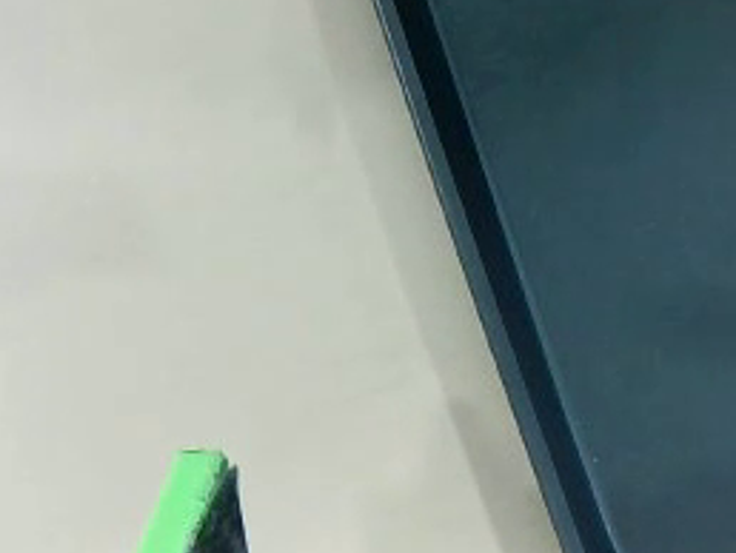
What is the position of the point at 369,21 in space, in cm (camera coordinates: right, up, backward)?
(0.0, 6.3, -25.1)

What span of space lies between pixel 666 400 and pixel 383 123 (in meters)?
0.100

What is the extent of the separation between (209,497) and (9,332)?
0.454ft

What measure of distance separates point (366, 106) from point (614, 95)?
0.063 metres

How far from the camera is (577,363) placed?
0.252m

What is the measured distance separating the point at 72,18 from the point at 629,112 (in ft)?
0.467

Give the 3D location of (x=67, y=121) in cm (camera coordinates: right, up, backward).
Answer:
(-7.5, 3.7, -24.6)

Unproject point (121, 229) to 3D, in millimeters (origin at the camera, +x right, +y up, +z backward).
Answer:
(-61, 11, -248)

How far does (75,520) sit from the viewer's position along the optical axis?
248 millimetres

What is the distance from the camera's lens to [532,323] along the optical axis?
0.250 meters

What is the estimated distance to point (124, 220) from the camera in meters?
0.248

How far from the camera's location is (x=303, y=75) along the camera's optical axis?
0.250m

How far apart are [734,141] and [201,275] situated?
5.51 inches

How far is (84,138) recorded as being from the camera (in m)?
0.246

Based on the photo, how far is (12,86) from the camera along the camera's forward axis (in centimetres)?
24.5

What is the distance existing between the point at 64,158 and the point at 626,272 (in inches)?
5.62

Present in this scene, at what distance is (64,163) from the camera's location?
0.246 m

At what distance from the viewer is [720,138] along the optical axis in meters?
0.253
